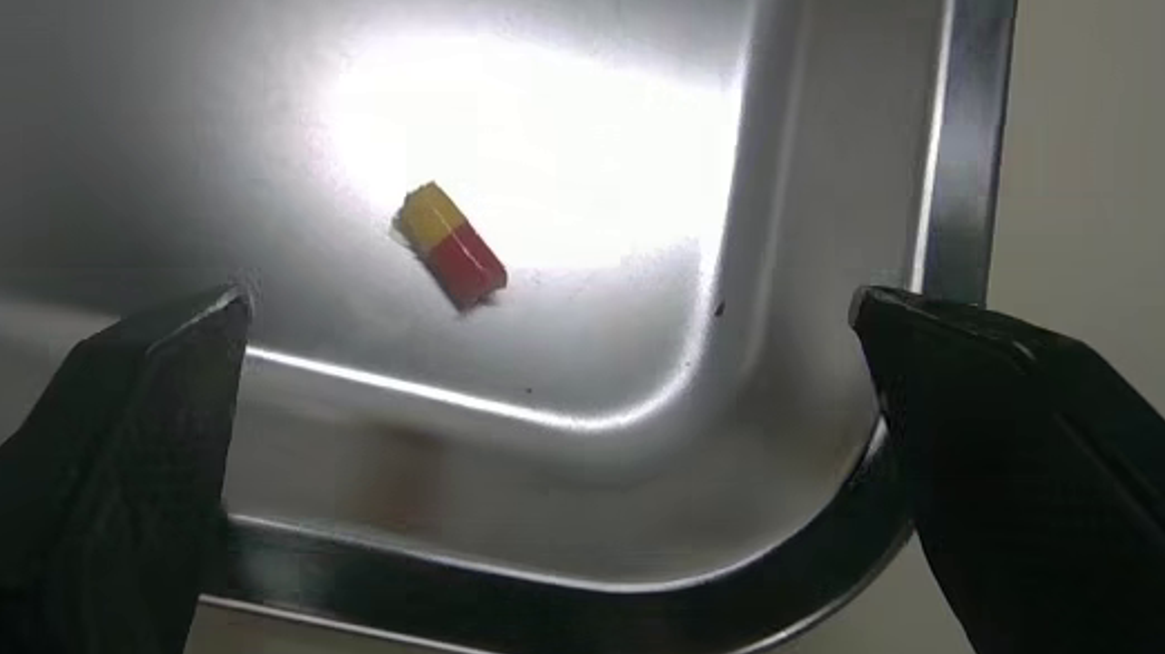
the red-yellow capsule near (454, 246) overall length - 0.020m
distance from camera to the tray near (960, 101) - 0.115m
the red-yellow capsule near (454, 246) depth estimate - 0.125m
